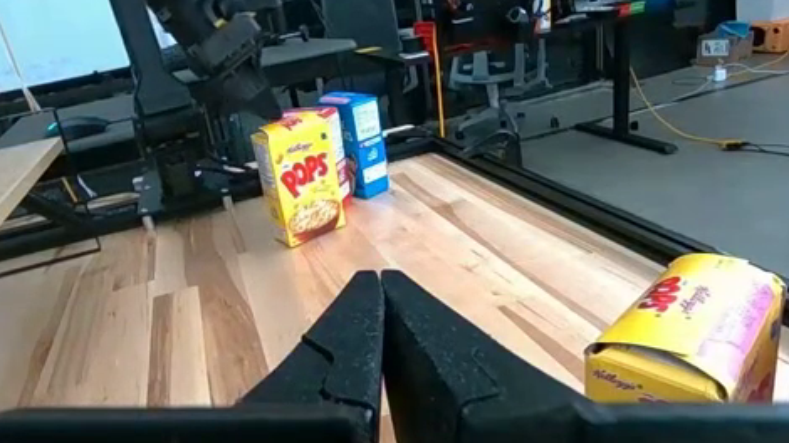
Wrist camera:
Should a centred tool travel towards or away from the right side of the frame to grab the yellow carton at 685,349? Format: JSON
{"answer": "towards"}
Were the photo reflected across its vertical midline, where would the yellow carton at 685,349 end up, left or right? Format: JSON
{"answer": "left"}
